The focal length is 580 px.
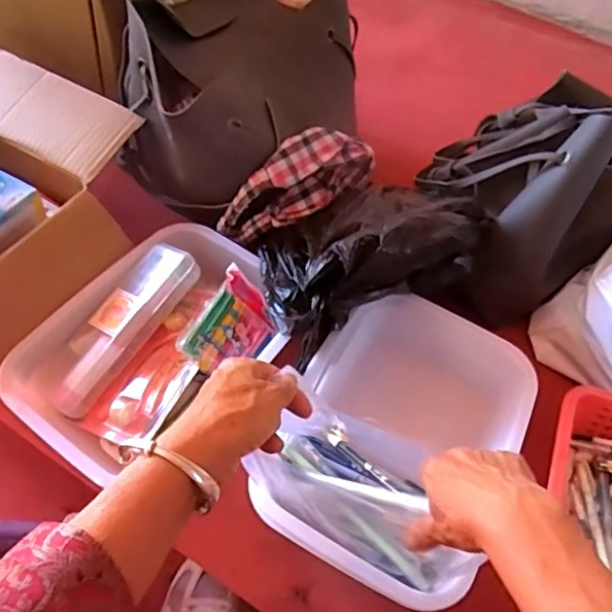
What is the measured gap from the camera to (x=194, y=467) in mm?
312

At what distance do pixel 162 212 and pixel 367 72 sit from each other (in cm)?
47.9

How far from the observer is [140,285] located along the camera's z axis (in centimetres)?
66.3

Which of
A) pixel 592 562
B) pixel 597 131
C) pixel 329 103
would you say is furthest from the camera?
pixel 329 103

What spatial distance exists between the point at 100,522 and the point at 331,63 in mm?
659

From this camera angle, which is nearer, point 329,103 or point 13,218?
point 13,218

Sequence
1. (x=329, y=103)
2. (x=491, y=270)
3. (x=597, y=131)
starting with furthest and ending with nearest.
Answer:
(x=329, y=103), (x=491, y=270), (x=597, y=131)

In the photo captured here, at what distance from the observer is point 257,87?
675 millimetres

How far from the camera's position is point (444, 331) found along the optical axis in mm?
689

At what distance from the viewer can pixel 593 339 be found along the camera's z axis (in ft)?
2.109

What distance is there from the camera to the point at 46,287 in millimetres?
636

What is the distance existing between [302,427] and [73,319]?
280 mm

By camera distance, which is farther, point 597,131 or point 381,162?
point 381,162

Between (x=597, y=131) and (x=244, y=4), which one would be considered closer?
(x=597, y=131)

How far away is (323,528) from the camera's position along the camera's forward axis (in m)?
0.489

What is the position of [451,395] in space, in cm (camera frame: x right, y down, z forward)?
(17.4, 10.6, 69.1)

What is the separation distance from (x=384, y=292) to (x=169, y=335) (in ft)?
0.811

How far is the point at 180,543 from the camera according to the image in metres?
0.555

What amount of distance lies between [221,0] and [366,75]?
0.319 m

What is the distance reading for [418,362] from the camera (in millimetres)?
711

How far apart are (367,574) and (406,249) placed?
298 mm

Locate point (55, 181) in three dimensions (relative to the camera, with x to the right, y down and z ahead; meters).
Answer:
(-0.294, -0.145, 0.678)

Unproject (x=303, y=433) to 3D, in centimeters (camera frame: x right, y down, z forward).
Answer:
(-0.2, 12.0, 54.5)
